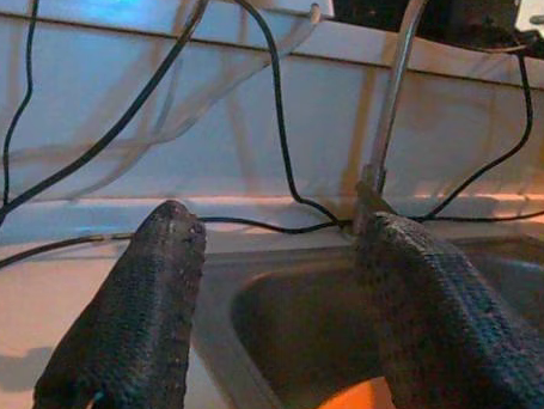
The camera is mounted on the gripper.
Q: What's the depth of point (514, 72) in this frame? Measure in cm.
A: That's 64.6 cm.
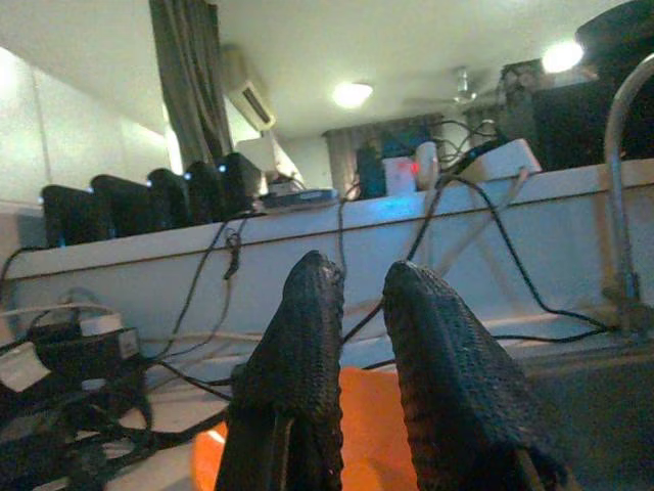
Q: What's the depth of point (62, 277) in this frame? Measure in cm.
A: That's 63.4 cm.
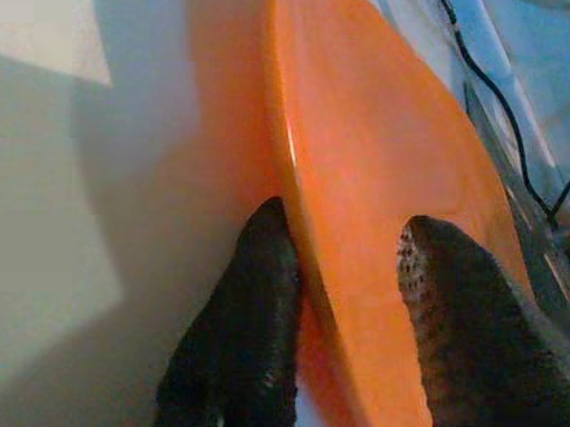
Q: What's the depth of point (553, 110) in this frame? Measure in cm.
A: That's 48.9 cm.
